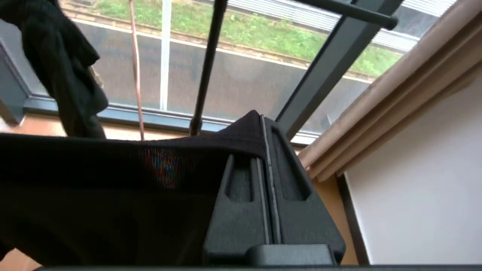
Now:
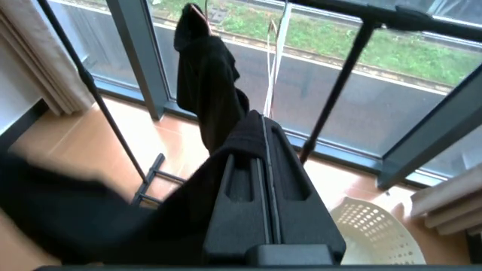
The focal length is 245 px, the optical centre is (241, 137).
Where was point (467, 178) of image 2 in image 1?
[331, 132]
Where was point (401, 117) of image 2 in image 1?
[281, 89]
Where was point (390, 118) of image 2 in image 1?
[272, 91]
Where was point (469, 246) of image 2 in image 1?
[338, 185]
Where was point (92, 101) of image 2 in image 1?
out of view
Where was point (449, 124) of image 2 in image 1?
[314, 91]
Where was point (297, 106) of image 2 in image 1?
[188, 89]
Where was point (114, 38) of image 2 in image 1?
out of view
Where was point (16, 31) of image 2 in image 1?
out of view
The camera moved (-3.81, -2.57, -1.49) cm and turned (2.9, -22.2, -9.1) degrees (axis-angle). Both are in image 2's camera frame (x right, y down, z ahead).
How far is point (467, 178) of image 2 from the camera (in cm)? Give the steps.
Same point in image 1: (331, 132)
Lens distortion: small
Without the rotation = (331, 132) rotated by (-2.9, 22.2, 9.1) degrees = (463, 172)
Disparity in y = 172 - 178 = -6 px, too small to triangulate
Estimated depth: about 109.4 cm
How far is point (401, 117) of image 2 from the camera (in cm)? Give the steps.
Same point in image 1: (281, 89)
Lens distortion: small
Without the rotation = (281, 89) rotated by (-2.9, 22.2, 9.1) degrees = (397, 111)
Disparity in y = 111 - 117 = -6 px, too small to triangulate
Estimated depth: about 128.2 cm
